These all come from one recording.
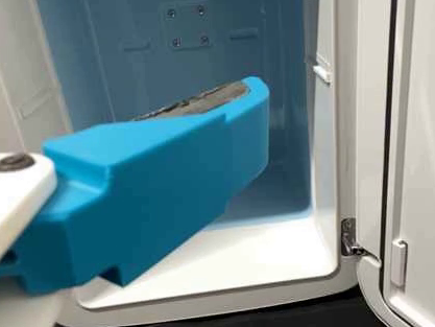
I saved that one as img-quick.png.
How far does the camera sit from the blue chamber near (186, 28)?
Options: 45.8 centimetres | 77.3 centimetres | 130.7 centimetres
45.8 centimetres
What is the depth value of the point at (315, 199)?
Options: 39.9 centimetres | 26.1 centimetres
39.9 centimetres
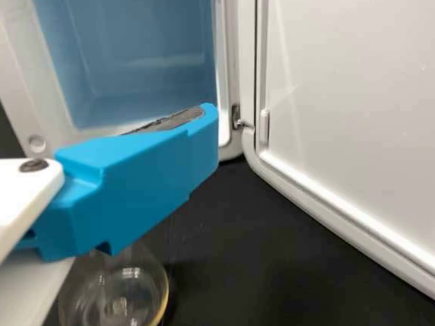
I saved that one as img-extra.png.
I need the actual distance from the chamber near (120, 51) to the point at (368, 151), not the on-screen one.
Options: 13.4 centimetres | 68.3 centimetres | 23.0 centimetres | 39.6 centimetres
39.6 centimetres
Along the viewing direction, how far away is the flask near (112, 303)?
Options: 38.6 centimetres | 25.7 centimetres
25.7 centimetres
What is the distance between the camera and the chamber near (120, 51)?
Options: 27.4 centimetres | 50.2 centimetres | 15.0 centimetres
50.2 centimetres
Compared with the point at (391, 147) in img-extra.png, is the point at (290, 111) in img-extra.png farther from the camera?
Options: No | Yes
Yes
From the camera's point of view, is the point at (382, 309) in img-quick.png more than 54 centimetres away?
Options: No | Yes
No
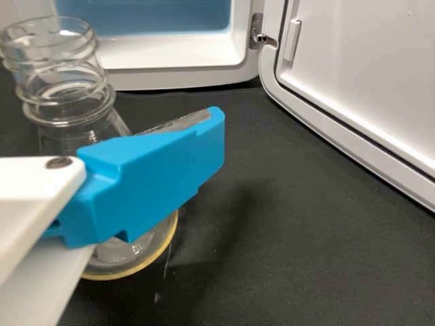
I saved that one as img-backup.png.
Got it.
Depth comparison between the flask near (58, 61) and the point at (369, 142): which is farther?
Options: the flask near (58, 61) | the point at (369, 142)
the point at (369, 142)
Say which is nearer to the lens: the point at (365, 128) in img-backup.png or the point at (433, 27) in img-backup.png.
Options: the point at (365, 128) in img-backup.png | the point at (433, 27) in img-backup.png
the point at (433, 27) in img-backup.png
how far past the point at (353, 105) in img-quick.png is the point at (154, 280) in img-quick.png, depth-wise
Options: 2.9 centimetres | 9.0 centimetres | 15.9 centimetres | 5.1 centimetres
9.0 centimetres
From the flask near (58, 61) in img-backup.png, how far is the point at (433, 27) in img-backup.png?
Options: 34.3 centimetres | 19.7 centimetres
19.7 centimetres
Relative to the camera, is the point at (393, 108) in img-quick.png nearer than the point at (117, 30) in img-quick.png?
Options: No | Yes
Yes
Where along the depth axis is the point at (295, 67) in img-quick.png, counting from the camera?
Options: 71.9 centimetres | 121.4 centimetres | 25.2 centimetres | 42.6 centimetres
42.6 centimetres
